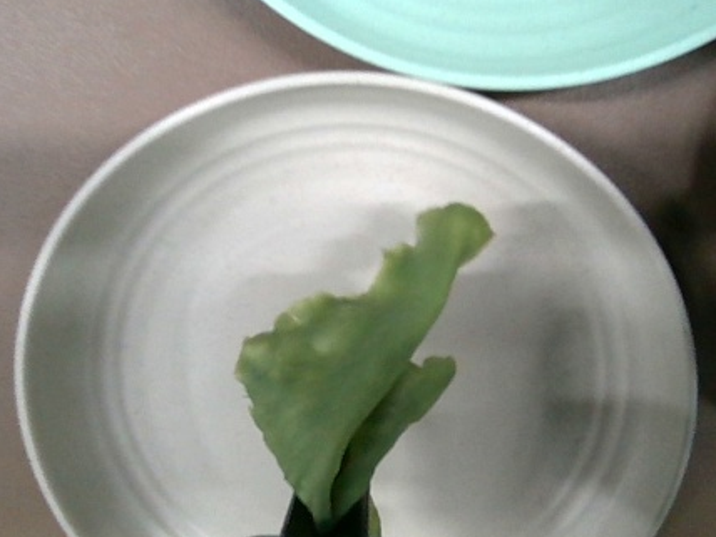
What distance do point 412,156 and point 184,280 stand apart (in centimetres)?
7.9

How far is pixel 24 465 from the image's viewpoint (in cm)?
23.2

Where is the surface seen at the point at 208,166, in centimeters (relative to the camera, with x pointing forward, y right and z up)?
(18.5, -4.2, 2.9)

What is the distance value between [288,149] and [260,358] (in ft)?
0.228

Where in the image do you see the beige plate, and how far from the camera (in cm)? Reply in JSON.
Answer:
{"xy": [153, 315], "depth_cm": 20.3}

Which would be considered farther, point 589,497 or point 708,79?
point 589,497

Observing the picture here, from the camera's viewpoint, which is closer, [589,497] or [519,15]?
[519,15]

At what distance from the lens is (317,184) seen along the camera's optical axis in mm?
189

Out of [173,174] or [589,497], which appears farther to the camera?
[589,497]

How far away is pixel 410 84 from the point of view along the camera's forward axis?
0.162 metres

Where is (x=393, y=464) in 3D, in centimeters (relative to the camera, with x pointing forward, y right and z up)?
(21.4, 1.2, -6.5)

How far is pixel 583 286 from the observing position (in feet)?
0.617

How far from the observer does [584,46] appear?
0.163 metres

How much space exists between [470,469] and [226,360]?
0.289 ft

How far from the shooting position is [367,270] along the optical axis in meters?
0.196

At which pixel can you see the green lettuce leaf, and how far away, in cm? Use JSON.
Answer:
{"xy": [353, 365], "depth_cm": 14.1}

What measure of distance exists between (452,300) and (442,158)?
44 millimetres

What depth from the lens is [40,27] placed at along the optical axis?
191 millimetres

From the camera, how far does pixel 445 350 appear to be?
7.98 inches
